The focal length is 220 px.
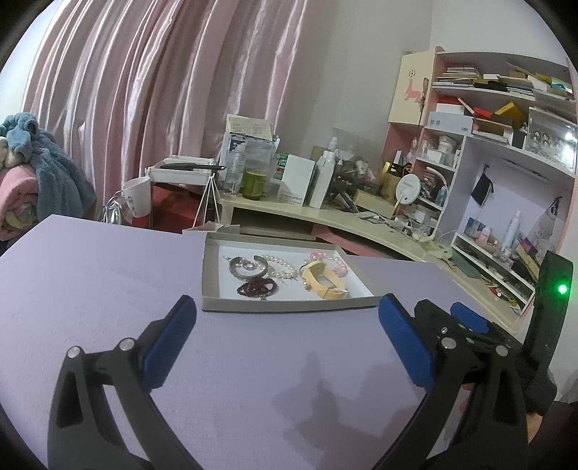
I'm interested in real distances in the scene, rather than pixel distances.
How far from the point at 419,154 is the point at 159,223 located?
124.4cm

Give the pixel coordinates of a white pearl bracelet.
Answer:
(285, 269)

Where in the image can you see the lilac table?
(90, 289)

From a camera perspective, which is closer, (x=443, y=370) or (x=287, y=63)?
(x=443, y=370)

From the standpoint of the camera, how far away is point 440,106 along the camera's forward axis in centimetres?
85.8

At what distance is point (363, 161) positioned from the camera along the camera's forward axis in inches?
46.67

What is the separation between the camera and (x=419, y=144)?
96.1 centimetres

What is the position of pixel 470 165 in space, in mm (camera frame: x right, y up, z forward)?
(904, 352, 775)

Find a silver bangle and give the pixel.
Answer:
(243, 268)

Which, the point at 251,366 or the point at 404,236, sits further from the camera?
the point at 404,236

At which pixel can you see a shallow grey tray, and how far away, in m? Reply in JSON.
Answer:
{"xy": [217, 302], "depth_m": 0.265}

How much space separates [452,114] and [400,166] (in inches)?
17.91

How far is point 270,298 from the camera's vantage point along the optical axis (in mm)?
330

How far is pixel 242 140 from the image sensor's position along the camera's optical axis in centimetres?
80.3

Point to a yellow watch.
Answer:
(323,280)

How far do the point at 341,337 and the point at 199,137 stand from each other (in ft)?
3.189

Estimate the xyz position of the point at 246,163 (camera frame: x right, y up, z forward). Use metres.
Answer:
(-0.151, 0.265, 0.769)

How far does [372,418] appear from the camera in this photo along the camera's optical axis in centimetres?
17.0

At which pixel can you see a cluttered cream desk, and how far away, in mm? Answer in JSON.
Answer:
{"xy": [325, 213], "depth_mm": 898}

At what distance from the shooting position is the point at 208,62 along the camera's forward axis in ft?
2.350

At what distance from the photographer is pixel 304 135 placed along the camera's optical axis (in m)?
1.100

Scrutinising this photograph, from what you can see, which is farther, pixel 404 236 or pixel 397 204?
pixel 397 204

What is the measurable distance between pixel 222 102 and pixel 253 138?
0.316 metres
